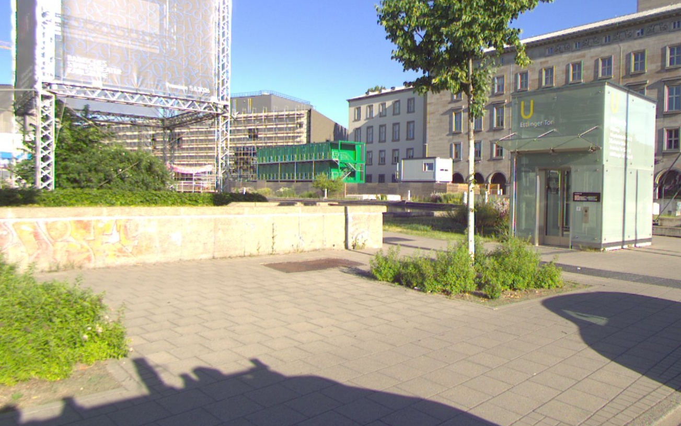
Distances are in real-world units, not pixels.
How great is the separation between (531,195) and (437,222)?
4.73 meters

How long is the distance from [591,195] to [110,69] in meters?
13.4

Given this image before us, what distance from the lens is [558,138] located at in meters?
13.1

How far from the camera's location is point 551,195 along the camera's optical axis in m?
14.9

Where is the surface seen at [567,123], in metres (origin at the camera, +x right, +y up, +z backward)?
(6.12, 2.32, -13.50)

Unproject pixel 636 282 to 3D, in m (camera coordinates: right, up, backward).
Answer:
(4.76, -1.08, -8.04)

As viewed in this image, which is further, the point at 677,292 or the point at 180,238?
the point at 180,238

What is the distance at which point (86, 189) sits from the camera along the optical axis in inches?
534

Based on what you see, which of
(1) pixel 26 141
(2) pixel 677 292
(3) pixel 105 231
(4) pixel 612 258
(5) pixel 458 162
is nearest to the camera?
(2) pixel 677 292

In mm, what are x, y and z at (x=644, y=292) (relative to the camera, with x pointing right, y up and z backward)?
(4439, -1123, -7299)

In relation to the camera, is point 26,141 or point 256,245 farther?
point 26,141

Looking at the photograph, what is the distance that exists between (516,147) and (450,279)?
868 cm

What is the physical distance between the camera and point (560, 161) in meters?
13.7

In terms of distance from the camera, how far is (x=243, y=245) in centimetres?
1003

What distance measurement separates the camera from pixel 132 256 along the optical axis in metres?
8.82

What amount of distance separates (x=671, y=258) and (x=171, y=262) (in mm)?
10390

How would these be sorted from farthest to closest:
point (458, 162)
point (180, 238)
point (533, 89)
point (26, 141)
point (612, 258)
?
point (458, 162), point (26, 141), point (533, 89), point (612, 258), point (180, 238)

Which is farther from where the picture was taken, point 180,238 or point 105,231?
point 180,238

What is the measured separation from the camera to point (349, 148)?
258 feet

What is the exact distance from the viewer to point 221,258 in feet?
31.3

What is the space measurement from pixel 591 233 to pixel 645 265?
130 inches

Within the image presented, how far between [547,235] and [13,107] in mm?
17265

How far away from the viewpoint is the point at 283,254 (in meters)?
10.2
